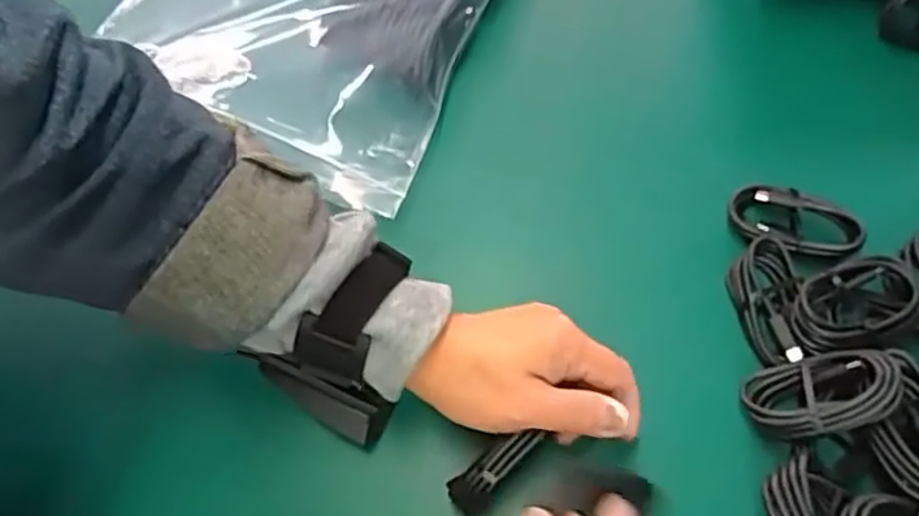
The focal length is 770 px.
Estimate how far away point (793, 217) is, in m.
0.44
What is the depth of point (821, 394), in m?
0.39
